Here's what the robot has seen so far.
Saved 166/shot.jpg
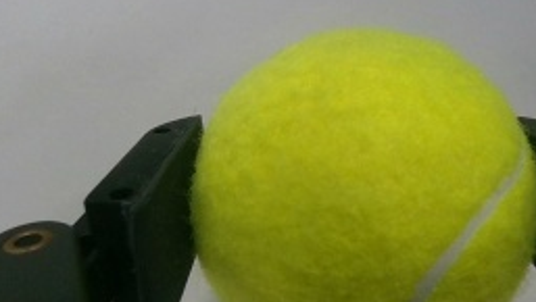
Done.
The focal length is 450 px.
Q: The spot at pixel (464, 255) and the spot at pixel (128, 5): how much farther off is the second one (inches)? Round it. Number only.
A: 6
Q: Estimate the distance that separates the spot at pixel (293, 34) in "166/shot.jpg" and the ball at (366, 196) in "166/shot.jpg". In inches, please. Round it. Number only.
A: 6
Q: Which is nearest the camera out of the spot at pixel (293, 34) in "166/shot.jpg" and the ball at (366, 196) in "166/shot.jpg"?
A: ball at (366, 196) in "166/shot.jpg"
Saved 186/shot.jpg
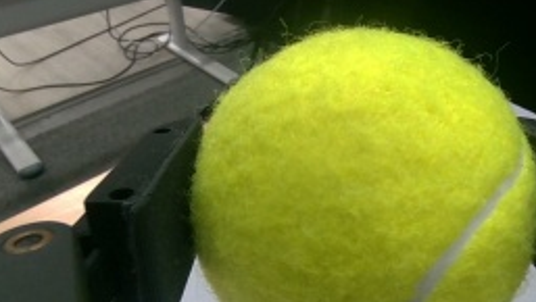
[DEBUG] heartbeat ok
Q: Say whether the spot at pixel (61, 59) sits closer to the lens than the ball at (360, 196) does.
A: No.
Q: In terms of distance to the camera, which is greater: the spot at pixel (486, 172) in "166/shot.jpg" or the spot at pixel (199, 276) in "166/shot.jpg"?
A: spot at pixel (199, 276) in "166/shot.jpg"
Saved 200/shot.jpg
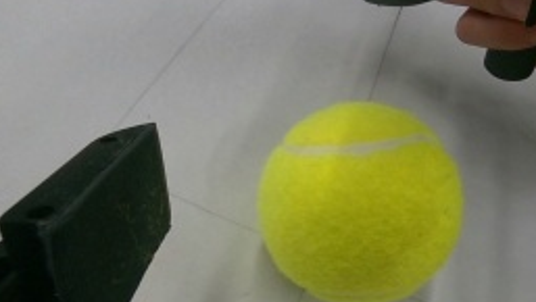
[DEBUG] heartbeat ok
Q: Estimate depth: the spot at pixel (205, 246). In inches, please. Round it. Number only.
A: 7
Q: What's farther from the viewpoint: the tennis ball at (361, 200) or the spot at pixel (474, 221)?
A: spot at pixel (474, 221)
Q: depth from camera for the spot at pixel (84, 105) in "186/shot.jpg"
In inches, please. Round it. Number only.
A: 71
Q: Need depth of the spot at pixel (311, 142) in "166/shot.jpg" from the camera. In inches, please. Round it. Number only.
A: 2
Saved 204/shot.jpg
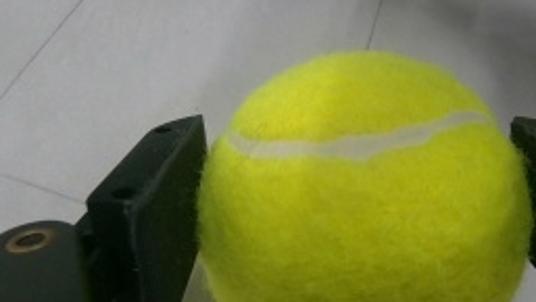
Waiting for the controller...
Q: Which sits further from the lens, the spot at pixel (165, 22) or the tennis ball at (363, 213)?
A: spot at pixel (165, 22)
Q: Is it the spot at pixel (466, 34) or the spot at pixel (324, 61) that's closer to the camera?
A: spot at pixel (324, 61)
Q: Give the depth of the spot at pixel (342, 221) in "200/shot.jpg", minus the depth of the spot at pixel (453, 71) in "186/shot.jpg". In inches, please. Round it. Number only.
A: 2
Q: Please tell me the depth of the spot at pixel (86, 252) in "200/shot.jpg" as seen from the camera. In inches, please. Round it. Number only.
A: 3
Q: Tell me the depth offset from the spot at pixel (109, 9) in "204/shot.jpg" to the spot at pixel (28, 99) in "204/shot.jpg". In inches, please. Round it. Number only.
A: -1
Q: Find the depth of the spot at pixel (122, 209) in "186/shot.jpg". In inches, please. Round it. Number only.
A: 3
